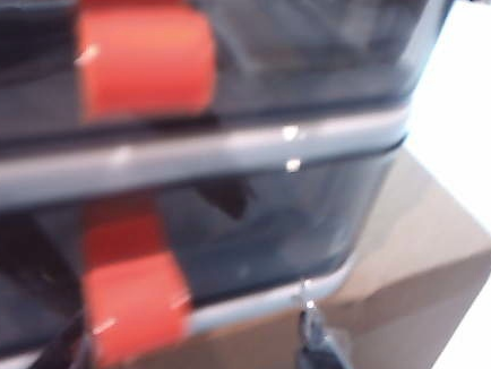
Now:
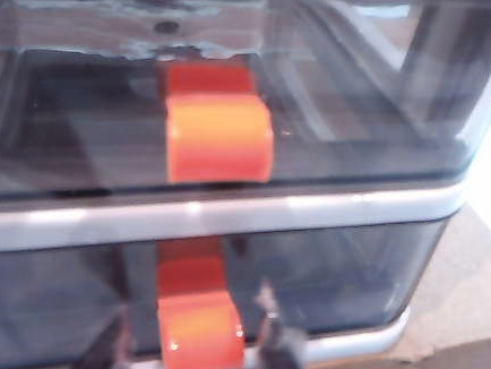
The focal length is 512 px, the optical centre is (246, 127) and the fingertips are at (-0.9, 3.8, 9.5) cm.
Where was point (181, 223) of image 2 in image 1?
[105, 174]
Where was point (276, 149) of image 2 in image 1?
[216, 71]
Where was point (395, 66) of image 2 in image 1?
out of view
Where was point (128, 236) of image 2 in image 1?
[41, 196]
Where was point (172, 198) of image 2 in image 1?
[91, 145]
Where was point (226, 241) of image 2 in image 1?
[158, 198]
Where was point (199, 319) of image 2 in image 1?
[136, 290]
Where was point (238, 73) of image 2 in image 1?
out of view
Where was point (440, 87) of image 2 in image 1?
out of view
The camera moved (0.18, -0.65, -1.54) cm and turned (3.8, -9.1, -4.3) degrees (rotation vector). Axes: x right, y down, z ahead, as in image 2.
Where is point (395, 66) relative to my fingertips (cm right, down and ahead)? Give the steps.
In image 1: out of view, so can't triangulate
Depth by eye ≈ 9.9 cm
Right of the camera = (x − centre x) × depth / focal length = (395 − 246) × 9.9 / 512 = 2.9 cm
Down from the camera = (y − centre y) × depth / focal length = (66 − 127) × 9.9 / 512 = -1.2 cm
From the fingertips = (right, down, depth) − fingertips = (2.9, -1.2, 9.9) − (-0.9, 3.8, 9.5) = (3.8, -5.0, 0.4) cm
Between the fingers? no
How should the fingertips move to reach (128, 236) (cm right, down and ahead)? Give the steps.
In image 1: (41, 196)
Lens distortion: small
With the camera's turn undone = (41, 196) rotated by (-3.8, 9.1, 4.3) degrees = (123, 215)
Parallax in y = 215 − 236 = -21 px
Pixels from centre = 215 − 127 = 88 px
Depth = (focal length × move down − pixels from centre × move ahead) / parallax = (512 × (-0.65) − 88 × (-1.54)) / (-21) = (-332.8 − (-135.52)) / (-21) = -197.28 / (-21) = 9.4 cm
Right of the camera = (x − centre x) × depth / focal length = (128 − 246) × 9.4 / 512 = -2.2 cm
Down from the camera = (y − centre y) × depth / focal length = (236 − 127) × 9.4 / 512 = 2.0 cm
From the fingertips = (right, down, depth) − fingertips = (-2.2, 2.0, 9.4) − (-0.9, 3.8, 9.5) = (-1.3, -1.8, -0.1) cm
Between the fingers? maybe
